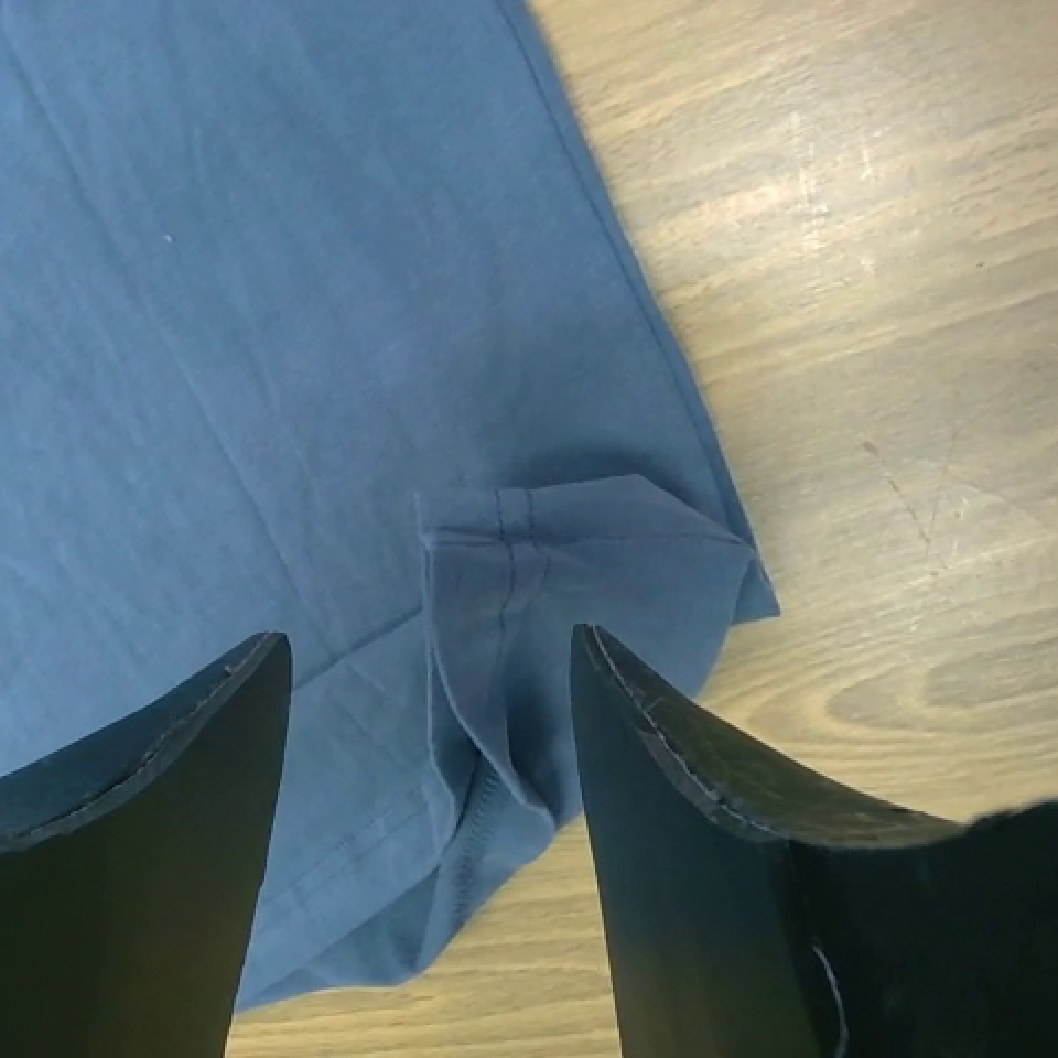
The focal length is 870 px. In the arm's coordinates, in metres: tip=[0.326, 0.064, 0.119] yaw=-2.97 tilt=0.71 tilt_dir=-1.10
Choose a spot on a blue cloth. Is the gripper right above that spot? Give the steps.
Blue cloth: at (142, 292)
Going straight down, the gripper lands at: (486, 583)
Error right in the picture ≈ -0.107 m
Error up in the picture ≈ 0.068 m
Picture right, in the arm's axes = (cos(yaw), sin(yaw)) = (cos(-2.97), sin(-2.97)) = (-0.985, -0.171)
Picture up, in the arm's axes = (-sin(yaw), cos(yaw)) = (0.171, -0.985)
Move = error right × picture right + error up × picture up = -0.107 × (-0.985, -0.171) + 0.068 × (0.171, -0.985) = (0.117, -0.049) m
Goal = tip + move = (0.326, 0.064) + (0.117, -0.049) = (0.443, 0.015) m
Distance to move = √(0.117² + (-0.049)²) = 0.127 m
Lined up (within 0.02 m)? 0.127 ≥ 0.02, so no
